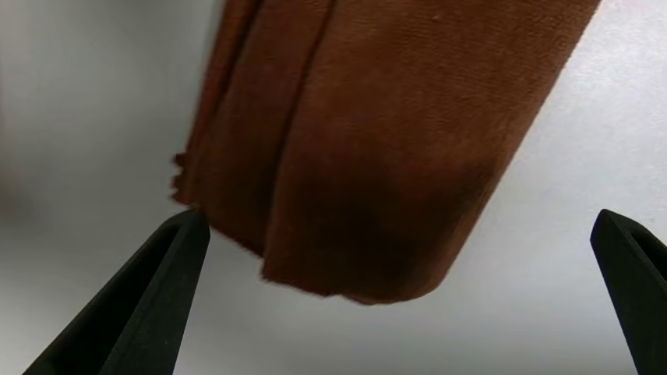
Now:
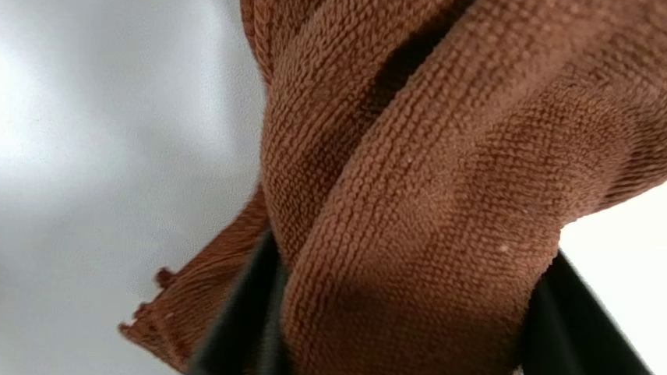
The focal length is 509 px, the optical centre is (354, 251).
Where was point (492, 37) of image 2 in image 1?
out of view
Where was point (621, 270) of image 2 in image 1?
[559, 104]
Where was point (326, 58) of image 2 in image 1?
out of view
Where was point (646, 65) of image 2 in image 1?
out of view
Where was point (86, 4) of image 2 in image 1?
out of view
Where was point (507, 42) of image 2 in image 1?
out of view
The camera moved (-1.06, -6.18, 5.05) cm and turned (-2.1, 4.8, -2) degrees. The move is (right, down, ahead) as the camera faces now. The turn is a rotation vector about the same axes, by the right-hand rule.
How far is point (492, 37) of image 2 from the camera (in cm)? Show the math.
Match in image 1: out of view, so can't triangulate
Depth ≈ 8.0 cm
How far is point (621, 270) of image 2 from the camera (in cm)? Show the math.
Match in image 1: (559, 104)
Lens distortion: small
Corrected for the turn = (559, 104) rotated by (2.1, -4.8, 2) degrees = (518, 95)
Disparity in y = 95 - 270 = -175 px
Pixels from centre = 95 - 251 = -156 px
Depth = (focal length · move down - pixels from centre · move ahead) / disparity = (509 · (-6.18) - (-156) · 5.05) / (-175) = (-3145.62 - (-787.8)) / (-175) = -2357.82 / (-175) = 13.5 cm
